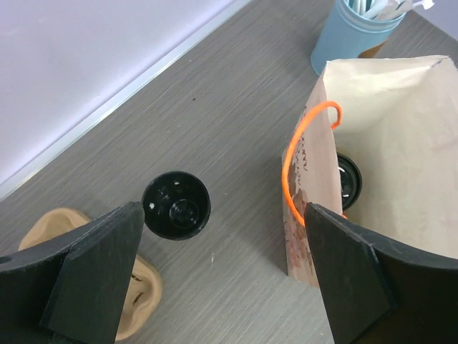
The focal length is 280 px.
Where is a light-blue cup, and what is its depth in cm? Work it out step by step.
Location: (348, 35)
Opposite edges: (323, 27), (376, 50)
Size in pixels = sqrt((376 - 323)**2 + (50 - 27)**2) = 58 px
Actual size ~ 9.7 cm
Distance = focal length * actual size / size in pixels = 280 * 9.7 / 58 = 46.8 cm
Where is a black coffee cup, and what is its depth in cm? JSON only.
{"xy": [175, 201], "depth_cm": 44.4}
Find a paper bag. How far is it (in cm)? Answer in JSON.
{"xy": [398, 129], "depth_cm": 33.2}
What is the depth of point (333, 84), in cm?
28.5
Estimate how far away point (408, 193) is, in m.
0.313
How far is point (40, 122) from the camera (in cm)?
47.9
